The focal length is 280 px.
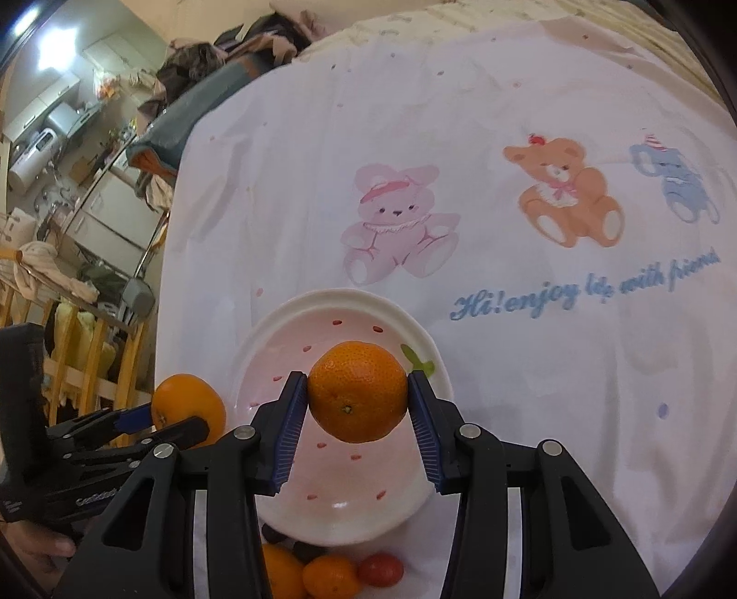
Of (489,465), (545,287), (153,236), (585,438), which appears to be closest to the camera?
(489,465)

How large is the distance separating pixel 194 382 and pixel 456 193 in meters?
0.27

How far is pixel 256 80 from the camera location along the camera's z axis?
1.566 ft

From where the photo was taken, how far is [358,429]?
10.5 cm

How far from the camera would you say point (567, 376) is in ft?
0.47

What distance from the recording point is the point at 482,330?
183 millimetres

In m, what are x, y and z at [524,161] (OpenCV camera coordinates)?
(0.160, -0.138, 0.212)

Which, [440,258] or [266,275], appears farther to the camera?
[266,275]

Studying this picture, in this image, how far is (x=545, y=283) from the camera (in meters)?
0.17

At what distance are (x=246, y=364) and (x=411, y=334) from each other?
0.500ft

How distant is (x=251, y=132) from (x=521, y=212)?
0.46 meters

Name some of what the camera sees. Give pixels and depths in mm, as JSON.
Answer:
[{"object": "smaller orange", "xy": [357, 390], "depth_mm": 103}]

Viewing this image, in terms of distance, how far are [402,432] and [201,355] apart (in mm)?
229

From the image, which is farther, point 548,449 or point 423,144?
point 423,144

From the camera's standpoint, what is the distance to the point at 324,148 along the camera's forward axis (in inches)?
13.39

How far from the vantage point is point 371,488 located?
0.17 m

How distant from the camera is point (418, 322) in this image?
0.21 meters

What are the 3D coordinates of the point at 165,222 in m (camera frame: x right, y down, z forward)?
(-1.717, -0.748, 2.041)
